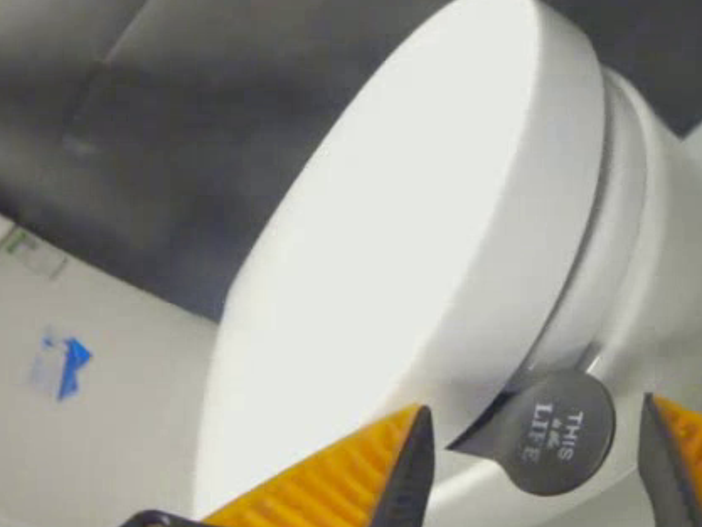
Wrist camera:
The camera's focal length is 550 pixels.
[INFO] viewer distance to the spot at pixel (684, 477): 9 centimetres
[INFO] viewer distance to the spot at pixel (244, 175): 79 centimetres
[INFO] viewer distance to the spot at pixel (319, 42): 65 centimetres
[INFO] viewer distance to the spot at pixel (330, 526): 9 centimetres
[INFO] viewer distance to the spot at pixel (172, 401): 49 centimetres
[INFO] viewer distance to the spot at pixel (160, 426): 47 centimetres
